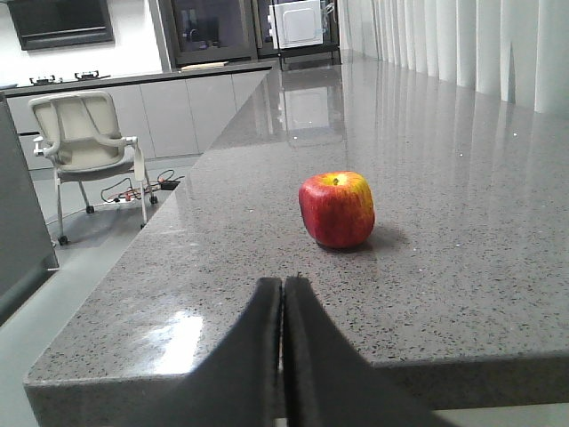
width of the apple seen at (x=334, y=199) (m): 0.07
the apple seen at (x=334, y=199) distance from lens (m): 0.39
